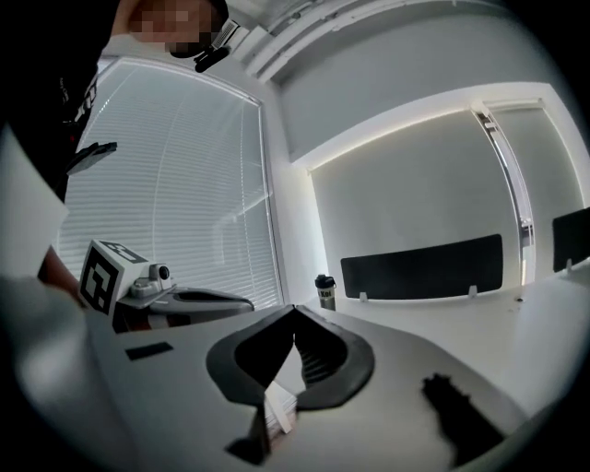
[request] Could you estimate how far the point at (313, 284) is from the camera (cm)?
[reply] Close to 98.8 cm.
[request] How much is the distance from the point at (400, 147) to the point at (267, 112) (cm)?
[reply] Estimated: 111.9 cm.
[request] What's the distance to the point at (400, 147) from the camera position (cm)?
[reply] Somewhere near 70.0 cm.
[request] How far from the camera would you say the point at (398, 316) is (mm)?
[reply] It's 471 mm away.
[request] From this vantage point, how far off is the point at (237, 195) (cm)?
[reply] It's about 71.8 cm away.
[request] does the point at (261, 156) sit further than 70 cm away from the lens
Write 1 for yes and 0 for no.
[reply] 1
